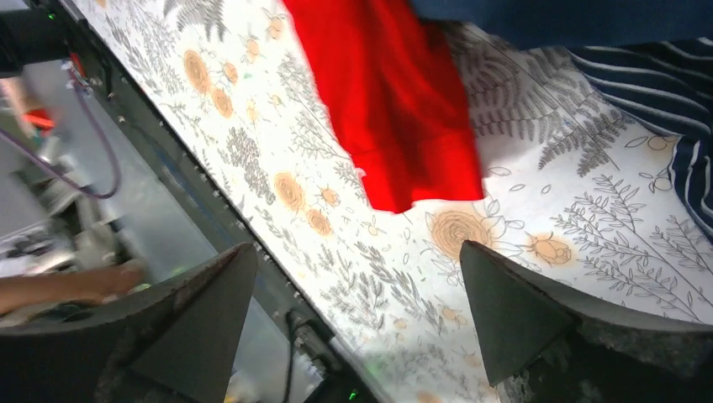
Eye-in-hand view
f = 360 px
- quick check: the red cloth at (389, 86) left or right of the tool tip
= right
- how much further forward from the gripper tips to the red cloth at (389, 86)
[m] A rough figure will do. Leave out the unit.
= 0.07
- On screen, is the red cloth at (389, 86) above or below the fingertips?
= above
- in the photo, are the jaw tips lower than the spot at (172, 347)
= no
